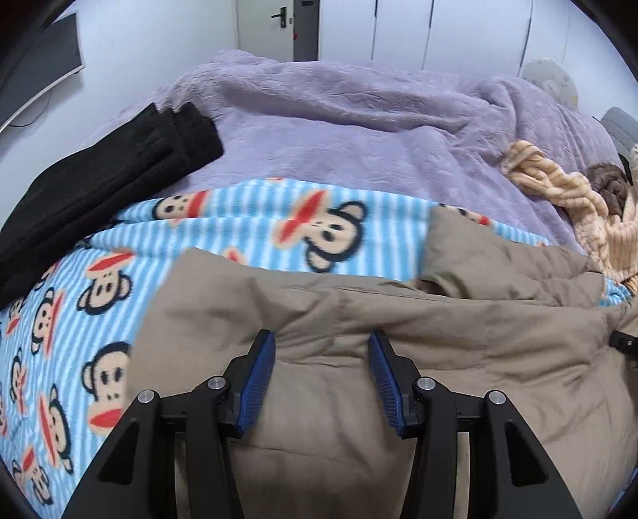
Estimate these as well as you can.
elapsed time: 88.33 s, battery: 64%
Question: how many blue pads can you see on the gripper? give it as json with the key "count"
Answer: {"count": 2}

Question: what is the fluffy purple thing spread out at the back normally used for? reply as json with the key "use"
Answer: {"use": "keeping warm in bed"}

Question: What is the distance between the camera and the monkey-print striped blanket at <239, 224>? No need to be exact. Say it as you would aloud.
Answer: eight inches

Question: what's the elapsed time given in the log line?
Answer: 88.33 s

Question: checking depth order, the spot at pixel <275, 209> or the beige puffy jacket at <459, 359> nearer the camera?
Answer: the beige puffy jacket at <459, 359>

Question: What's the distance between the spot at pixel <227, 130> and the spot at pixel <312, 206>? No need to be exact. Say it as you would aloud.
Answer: ten inches

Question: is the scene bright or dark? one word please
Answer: bright

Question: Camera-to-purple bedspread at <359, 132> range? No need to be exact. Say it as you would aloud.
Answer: thirteen inches

